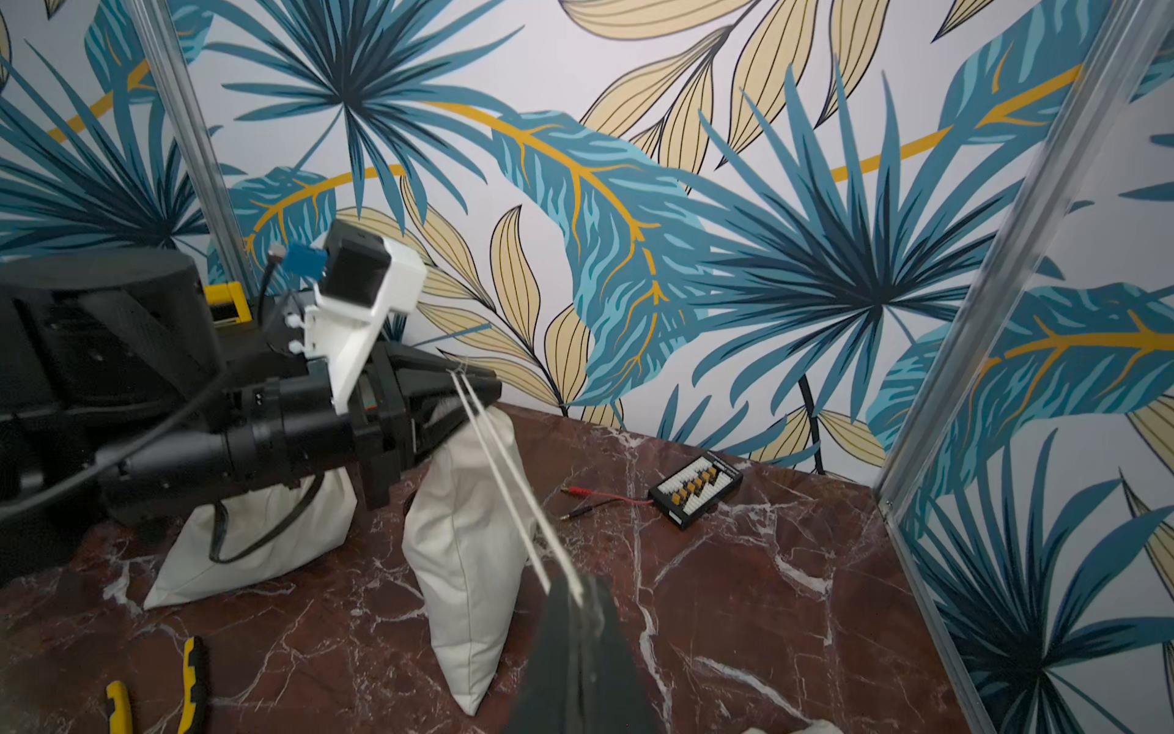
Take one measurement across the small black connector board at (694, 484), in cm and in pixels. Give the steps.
Actual size ≈ 6.8 cm
Endpoints: (682, 468), (711, 507)
Apparent size = √((711 − 682)² + (507 − 468)²) = 49 px
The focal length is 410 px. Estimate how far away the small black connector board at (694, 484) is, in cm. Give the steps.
Distance = focal length × actual size / apparent size = 410 × 6.8 / 49 = 56.9 cm
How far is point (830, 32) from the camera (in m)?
0.47
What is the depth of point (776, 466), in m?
0.68
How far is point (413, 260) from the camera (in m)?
0.22
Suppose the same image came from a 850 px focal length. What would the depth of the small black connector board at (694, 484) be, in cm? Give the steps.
Distance = focal length × actual size / apparent size = 850 × 6.8 / 49 = 118.0 cm
